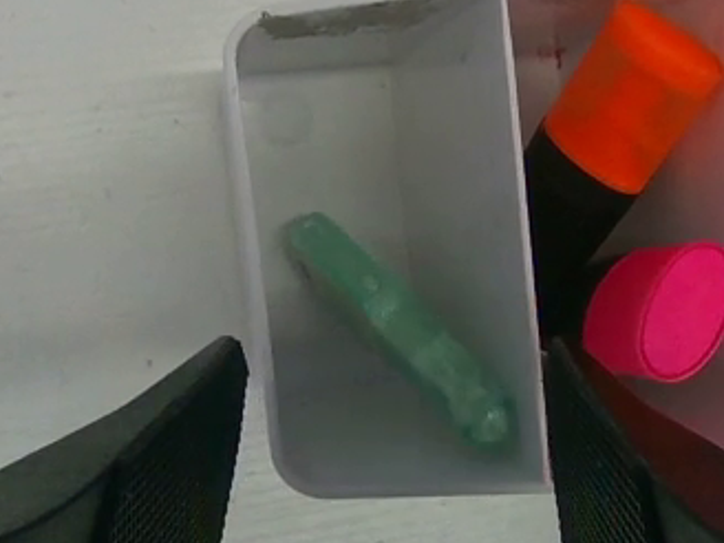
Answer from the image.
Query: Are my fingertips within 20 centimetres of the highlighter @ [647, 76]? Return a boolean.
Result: True
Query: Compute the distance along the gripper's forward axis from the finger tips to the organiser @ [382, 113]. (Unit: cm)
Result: 10.5 centimetres
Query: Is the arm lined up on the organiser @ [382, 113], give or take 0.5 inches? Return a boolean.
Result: False
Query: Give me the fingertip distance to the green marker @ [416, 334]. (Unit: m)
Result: 0.036 metres
